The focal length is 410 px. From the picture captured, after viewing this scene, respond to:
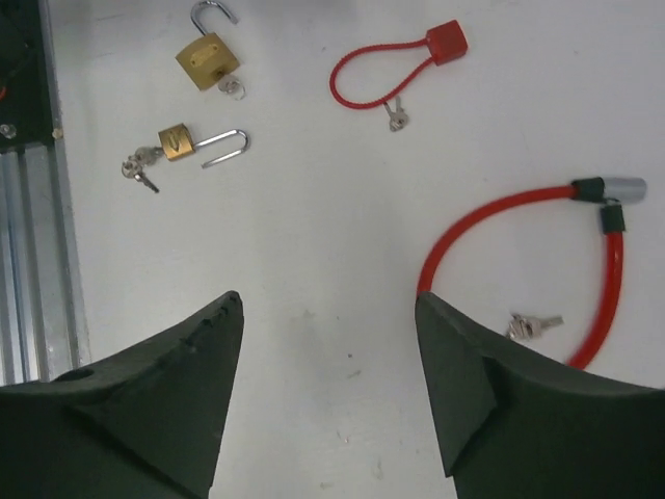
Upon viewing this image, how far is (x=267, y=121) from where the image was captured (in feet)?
1.309

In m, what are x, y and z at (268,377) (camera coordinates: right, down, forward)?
(-0.059, 0.112, 0.362)

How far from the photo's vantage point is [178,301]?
372 mm

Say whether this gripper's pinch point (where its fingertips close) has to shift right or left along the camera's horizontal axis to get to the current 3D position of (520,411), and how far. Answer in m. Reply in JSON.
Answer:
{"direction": "right", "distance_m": 0.033}

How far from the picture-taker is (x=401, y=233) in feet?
1.249

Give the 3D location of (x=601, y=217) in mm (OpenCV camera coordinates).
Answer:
(250, -32, 375)

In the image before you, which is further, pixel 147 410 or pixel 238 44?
pixel 238 44

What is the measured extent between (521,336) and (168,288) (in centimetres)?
32.6

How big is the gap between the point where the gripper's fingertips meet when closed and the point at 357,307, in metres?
0.225

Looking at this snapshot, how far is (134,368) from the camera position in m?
0.077

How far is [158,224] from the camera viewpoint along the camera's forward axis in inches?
15.11

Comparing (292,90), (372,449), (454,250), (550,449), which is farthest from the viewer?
(292,90)

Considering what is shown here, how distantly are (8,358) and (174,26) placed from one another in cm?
36.0

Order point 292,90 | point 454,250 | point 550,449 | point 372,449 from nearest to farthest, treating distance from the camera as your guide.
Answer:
1. point 550,449
2. point 372,449
3. point 454,250
4. point 292,90

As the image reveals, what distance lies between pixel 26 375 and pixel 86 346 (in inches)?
2.32

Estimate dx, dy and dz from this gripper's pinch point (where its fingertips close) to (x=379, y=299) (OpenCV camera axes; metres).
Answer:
(0.043, 0.026, 0.222)

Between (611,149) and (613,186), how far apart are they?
0.179ft

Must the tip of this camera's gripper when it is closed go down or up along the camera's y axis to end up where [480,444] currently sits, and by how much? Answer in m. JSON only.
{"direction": "down", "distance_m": 0.024}

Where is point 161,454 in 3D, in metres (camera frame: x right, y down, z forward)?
(-0.034, 0.039, 0.078)

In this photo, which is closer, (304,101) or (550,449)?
(550,449)

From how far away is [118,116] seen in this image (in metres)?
0.401

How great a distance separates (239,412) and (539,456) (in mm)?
334

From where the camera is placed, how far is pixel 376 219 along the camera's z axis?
0.383 metres

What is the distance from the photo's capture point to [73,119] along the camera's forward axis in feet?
1.315

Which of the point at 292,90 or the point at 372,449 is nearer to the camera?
the point at 372,449

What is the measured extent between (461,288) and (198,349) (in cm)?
31.3

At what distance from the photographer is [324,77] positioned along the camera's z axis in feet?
1.332
